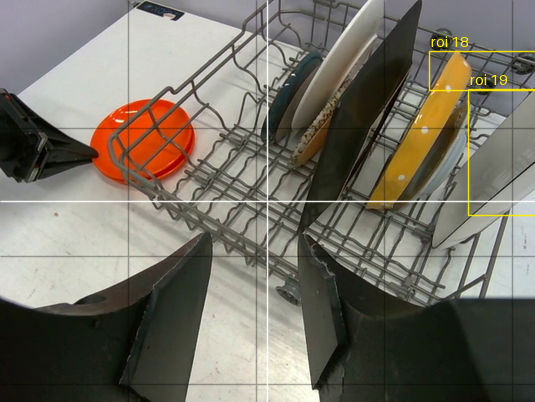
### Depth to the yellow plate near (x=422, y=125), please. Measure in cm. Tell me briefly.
I'd say 29.4 cm.

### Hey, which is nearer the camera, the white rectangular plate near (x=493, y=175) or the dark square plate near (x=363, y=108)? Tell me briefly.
The dark square plate is closer to the camera.

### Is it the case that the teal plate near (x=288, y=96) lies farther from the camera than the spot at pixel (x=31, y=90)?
no

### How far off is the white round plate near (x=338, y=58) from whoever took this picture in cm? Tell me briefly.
It's roughly 35.6 cm from the lens.

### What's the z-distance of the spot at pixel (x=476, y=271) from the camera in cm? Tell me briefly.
Looks like 39.4 cm.

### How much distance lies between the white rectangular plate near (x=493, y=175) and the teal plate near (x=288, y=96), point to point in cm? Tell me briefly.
About 23.6 cm, straight-line.

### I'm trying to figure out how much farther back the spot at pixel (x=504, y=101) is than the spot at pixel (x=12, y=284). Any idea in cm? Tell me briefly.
By about 12.0 cm.

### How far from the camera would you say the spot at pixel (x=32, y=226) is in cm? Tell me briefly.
It's roughly 44.1 cm from the lens.

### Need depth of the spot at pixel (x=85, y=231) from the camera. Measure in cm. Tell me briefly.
Approximately 43.5 cm.

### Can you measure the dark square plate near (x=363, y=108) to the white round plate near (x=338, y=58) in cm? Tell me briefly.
About 11.7 cm.

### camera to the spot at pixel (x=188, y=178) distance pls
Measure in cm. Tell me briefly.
46.6 cm or so.

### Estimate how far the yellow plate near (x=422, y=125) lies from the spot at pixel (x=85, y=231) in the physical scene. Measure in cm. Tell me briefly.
~42.3 cm

